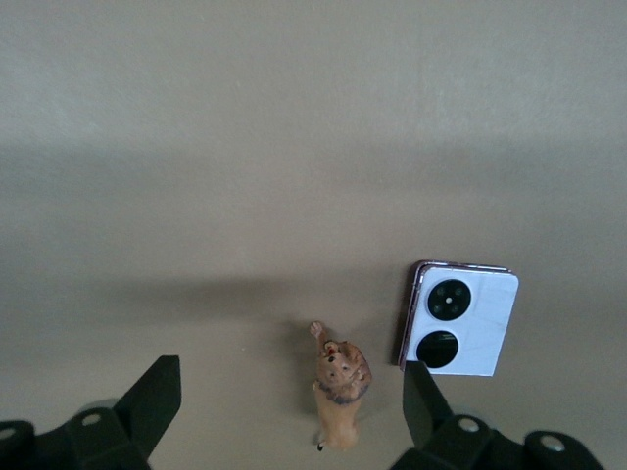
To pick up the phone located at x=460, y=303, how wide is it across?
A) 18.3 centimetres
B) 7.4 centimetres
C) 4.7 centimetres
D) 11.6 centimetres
B
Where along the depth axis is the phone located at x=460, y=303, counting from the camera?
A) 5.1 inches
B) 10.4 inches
B
